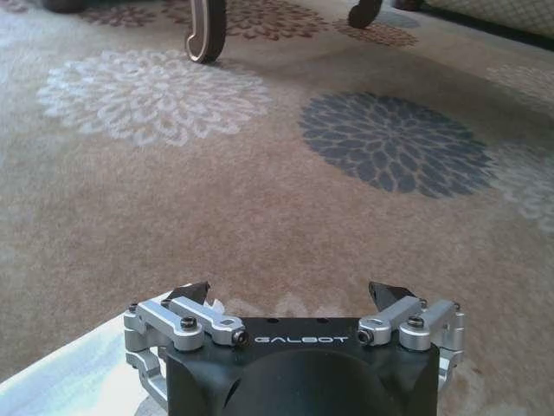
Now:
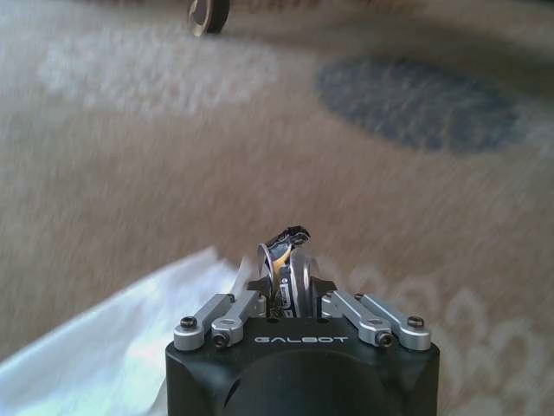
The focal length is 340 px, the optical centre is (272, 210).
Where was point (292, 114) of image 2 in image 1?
[276, 150]
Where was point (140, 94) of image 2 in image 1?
[134, 123]
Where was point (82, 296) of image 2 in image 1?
[67, 325]
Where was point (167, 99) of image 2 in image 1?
[159, 129]
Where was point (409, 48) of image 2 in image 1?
[393, 86]
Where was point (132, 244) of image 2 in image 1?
[116, 275]
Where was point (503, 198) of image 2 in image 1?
[464, 242]
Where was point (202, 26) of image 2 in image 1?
[197, 57]
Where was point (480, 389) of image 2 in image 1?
out of view
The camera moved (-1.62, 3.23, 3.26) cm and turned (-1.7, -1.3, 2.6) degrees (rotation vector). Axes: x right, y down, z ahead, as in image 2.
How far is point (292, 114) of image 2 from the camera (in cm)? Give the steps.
In image 1: (276, 150)
Lens distortion: small
With the camera's turn undone = (276, 150) rotated by (1.7, 1.3, -2.6) degrees = (281, 139)
Disparity in y = 139 - 114 = 25 px
Pixels from centre = 139 - 210 = -71 px
Depth = (focal length × move down - pixels from centre × move ahead) / disparity = (340 × 3.23 - (-71) × 3.26) / 25 = (1098.2 - (-231.46)) / 25 = 1329.66 / 25 = 53.2 cm
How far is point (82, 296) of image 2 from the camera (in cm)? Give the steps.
In image 1: (67, 325)
Lens distortion: small
With the camera's turn undone = (67, 325) rotated by (1.7, 1.3, -2.6) degrees = (84, 321)
Disparity in y = 321 - 296 = 25 px
Pixels from centre = 321 - 210 = 111 px
Depth = (focal length × move down - pixels from centre × move ahead) / disparity = (340 × 3.23 - 111 × 3.26) / 25 = (1098.2 - 361.86) / 25 = 736.34 / 25 = 29.5 cm
